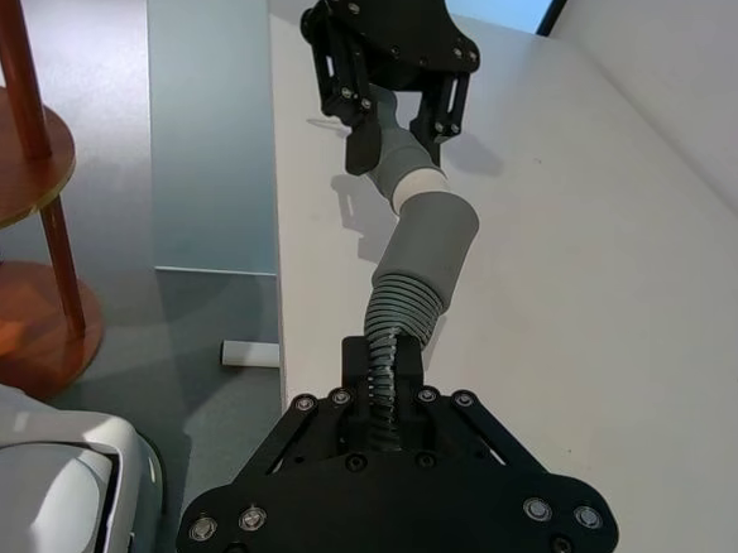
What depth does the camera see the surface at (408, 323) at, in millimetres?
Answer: 175 mm
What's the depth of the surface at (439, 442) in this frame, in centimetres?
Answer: 14.2 cm
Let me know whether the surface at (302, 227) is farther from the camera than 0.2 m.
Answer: yes
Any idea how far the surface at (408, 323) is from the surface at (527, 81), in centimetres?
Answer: 56.7 cm
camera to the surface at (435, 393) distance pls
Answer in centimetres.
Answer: 15.4 cm
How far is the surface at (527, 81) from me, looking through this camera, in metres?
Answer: 0.639 m
